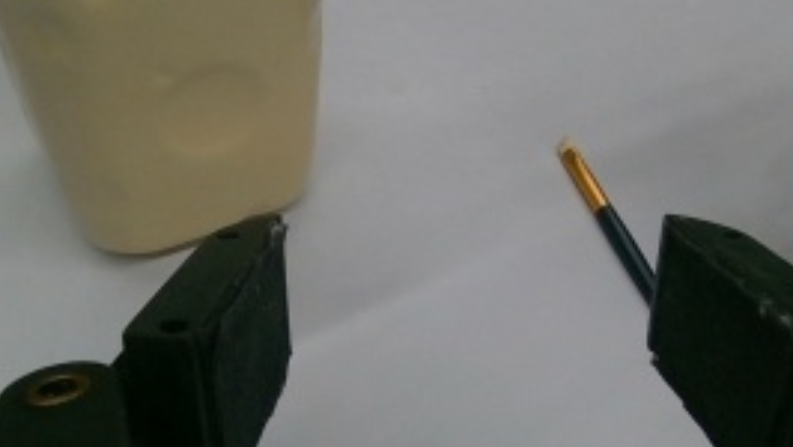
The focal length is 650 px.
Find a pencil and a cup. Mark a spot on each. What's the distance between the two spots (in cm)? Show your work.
Pencil: pixel (618, 236), depth ≈ 26.4 cm
Cup: pixel (153, 4), depth ≈ 14.9 cm
Offset across the image ≈ 14.9 cm
Depth offset = 26.4 - 14.9 = 11.5 cm
Straight-line distance = √(offset across the image² + depth offset²) = √(14.9² + 11.5²) = 18.8 cm
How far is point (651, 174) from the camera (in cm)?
29.9
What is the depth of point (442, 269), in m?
0.244
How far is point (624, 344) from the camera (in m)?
0.240
